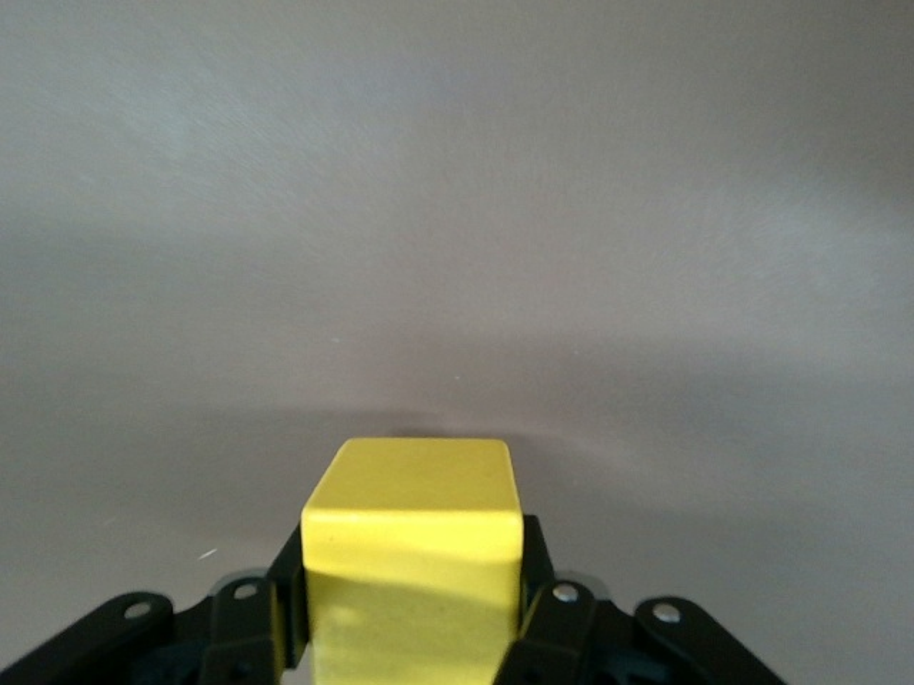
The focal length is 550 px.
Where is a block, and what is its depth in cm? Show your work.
Position in the image: (412, 550)
Edges: (303, 561), (521, 561)
Size in pixels = 521 - 303 = 218 px
True size ≈ 4.9 cm
Distance from the camera = focal length * true size / size in pixels = 550 * 4.9 / 218 = 12.4 cm
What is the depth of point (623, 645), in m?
0.105
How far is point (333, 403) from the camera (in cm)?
20.4
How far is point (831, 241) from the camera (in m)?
0.192
